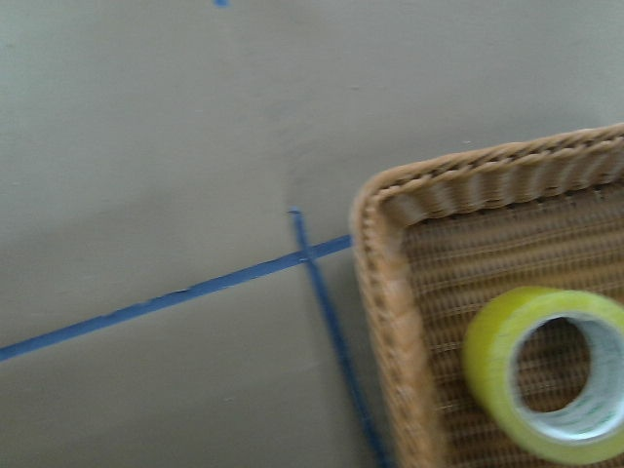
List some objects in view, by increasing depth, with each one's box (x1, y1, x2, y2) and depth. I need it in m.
- yellow tape roll: [462, 288, 624, 464]; 0.292 m
- brown wicker basket: [353, 124, 624, 468]; 0.337 m

